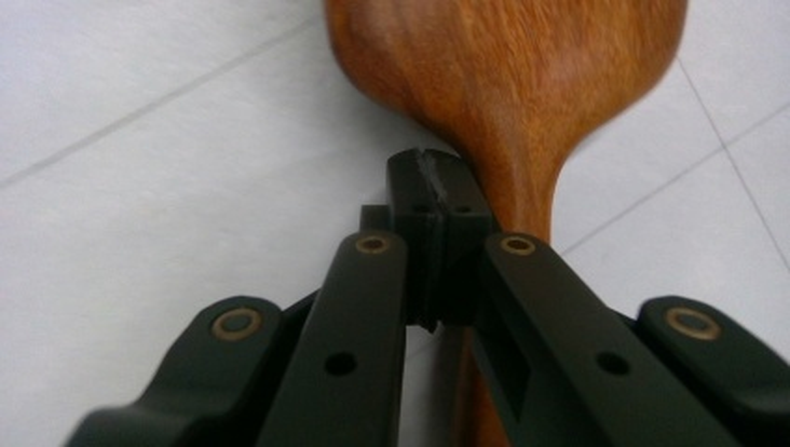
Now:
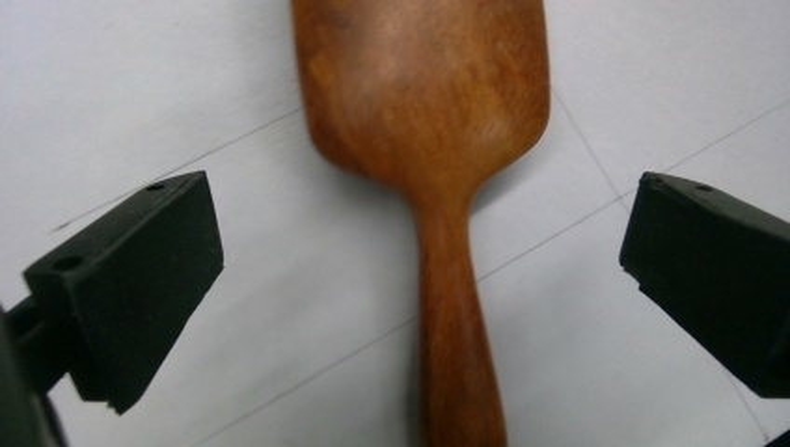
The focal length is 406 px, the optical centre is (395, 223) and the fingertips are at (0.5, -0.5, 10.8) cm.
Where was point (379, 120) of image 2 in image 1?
[452, 22]
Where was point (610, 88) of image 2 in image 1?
out of view
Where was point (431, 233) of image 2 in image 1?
[507, 206]
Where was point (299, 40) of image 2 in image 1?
out of view
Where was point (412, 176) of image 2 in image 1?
[492, 119]
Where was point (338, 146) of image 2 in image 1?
[379, 62]
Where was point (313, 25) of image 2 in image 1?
out of view
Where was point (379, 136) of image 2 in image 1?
[449, 51]
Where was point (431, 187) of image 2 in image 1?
[517, 139]
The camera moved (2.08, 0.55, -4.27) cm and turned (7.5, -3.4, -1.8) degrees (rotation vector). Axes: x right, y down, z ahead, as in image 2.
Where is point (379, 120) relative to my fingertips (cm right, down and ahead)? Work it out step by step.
In image 1: (452, 22)
Lens distortion: small
With the camera's turn undone = (452, 22) rotated by (-7.5, 3.4, 1.8) degrees = (478, 85)
Disparity in x = 478 - 379 = 99 px
Pixels from centre = 478 - 395 = 83 px
Depth = (focal length * move right - pixels from centre * move ahead) / disparity = (406 * 2.08 - 83 * (-4.27)) / 99 = (844.48 - (-354.41)) / 99 = 1198.89 / 99 = 12.1 cm
Right of the camera = (x - centre x) * depth / focal length = (379 - 395) * 12.1 / 406 = -0.5 cm
Down from the camera = (y - centre y) * depth / focal length = (120 - 223) * 12.1 / 406 = -3.1 cm
Offset = (right, down, depth) - fingertips = (-0.5, -3.1, 12.1) - (0.5, -0.5, 10.8) = (-1.0, -2.6, 1.3) cm
Between the fingers? no
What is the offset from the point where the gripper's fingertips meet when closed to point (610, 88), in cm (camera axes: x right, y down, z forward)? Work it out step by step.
In image 1: out of view, so can't triangulate
Estimated depth: about 17.0 cm
Right of the camera = (x - centre x) * depth / focal length = (610 - 395) * 17.0 / 406 = 9.0 cm
Down from the camera = (y - centre y) * depth / focal length = (88 - 223) * 17.0 / 406 = -5.7 cm
Offset = (right, down, depth) - fingertips = (9.0, -5.7, 17.0) - (0.5, -0.5, 10.8) = (8.5, -5.2, 6.2) cm
Between the fingers? no
